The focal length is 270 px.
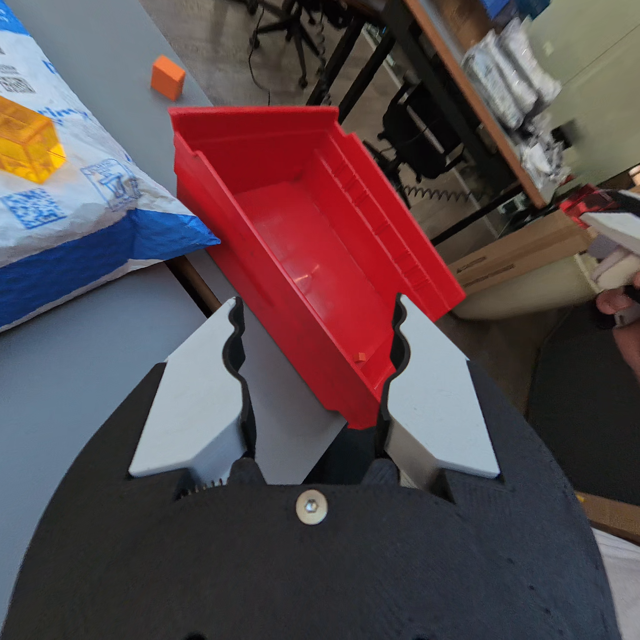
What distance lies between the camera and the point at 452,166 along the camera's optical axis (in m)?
1.888

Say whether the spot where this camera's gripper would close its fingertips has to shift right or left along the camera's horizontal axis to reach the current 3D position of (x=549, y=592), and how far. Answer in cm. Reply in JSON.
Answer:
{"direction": "right", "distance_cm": 3.7}

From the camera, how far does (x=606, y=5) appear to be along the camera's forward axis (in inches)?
82.69

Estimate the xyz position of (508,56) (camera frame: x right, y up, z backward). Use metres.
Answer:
(0.773, 1.079, -1.101)

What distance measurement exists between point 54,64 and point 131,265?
0.225 meters

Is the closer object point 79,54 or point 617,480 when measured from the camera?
point 79,54

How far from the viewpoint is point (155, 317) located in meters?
0.235

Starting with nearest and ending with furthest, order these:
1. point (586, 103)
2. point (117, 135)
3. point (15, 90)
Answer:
point (15, 90)
point (117, 135)
point (586, 103)

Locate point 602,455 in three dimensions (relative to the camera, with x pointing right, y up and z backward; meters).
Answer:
(1.708, -0.817, -1.624)

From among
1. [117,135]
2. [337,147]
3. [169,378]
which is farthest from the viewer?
[337,147]

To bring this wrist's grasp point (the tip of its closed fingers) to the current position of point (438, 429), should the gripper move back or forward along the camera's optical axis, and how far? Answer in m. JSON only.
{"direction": "back", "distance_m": 0.085}

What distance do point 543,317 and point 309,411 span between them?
411.0 centimetres

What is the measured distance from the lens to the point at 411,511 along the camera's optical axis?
0.162 feet

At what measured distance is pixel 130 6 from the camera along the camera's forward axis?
0.333 m

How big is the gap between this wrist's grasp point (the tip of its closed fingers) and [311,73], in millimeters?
2839

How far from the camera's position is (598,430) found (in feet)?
5.784

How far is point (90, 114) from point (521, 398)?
2.989m

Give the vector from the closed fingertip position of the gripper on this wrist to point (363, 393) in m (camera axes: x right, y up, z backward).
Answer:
(0.035, -0.073, -0.062)

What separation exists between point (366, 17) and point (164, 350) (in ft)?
6.660

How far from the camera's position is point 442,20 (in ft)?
3.786

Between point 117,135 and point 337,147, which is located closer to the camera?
point 117,135

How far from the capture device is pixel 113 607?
1.56 inches

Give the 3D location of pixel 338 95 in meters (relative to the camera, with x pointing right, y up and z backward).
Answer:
(0.159, 1.966, -2.352)

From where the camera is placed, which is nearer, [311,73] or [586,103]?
[311,73]

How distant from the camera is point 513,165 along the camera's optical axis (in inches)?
42.56

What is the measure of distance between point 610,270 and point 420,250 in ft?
0.565

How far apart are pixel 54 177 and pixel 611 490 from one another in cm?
238.6
